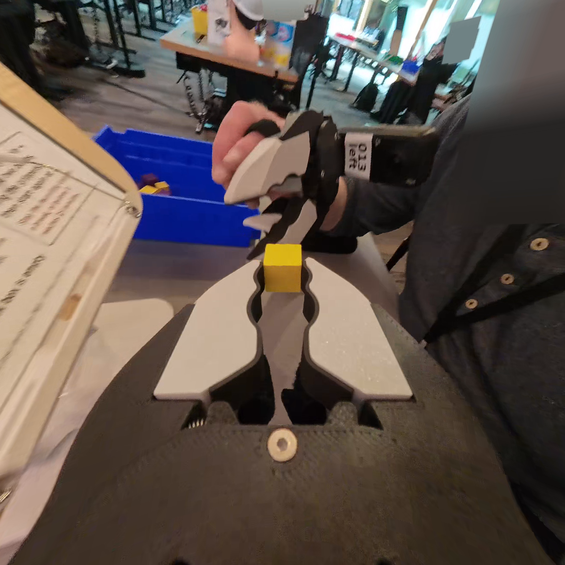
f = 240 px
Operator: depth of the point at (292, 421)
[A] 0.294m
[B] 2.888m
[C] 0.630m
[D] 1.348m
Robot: A
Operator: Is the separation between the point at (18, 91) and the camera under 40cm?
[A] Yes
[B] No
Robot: A
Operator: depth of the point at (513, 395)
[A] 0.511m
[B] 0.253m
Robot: B
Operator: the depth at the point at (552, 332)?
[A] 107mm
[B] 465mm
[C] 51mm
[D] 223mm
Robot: D
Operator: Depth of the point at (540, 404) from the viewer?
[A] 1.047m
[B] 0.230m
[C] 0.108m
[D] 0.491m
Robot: B
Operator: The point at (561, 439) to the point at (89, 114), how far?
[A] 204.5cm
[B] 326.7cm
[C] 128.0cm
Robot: B
